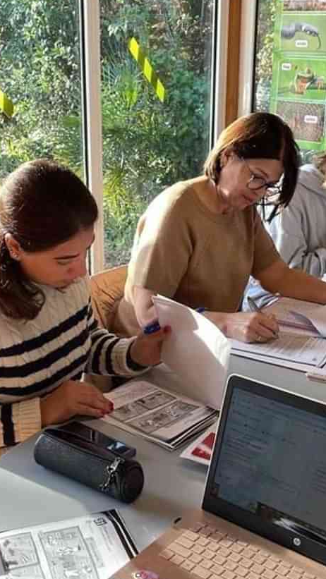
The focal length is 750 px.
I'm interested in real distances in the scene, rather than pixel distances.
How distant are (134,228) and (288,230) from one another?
3.65 feet

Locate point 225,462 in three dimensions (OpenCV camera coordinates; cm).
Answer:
(9, 25, 106)

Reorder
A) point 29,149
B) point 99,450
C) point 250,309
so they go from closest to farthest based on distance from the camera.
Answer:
1. point 99,450
2. point 250,309
3. point 29,149

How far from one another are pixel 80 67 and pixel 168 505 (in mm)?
2185

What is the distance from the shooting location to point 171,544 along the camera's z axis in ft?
3.30

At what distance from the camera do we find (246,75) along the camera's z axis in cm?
351

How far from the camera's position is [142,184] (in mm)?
3317

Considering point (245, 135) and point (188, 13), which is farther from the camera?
point (188, 13)

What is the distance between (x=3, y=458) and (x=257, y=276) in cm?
106

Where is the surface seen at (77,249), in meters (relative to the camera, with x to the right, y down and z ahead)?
(-0.15, -0.07, 1.35)

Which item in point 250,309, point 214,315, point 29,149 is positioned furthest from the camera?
point 29,149

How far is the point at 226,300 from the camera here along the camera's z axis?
79.0 inches

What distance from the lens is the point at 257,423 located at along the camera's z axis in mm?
1021

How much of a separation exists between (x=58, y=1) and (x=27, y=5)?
5.7 inches

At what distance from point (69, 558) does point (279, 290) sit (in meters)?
1.25

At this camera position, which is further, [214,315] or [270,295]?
[270,295]

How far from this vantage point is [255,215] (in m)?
2.04

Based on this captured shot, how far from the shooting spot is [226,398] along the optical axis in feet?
3.45

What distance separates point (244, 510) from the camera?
1.04 m

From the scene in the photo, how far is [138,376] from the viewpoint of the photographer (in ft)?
5.22

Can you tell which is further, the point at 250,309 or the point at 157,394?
the point at 250,309

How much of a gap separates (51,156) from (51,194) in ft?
5.56

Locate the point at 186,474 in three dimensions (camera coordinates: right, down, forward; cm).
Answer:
(4, 30, 120)
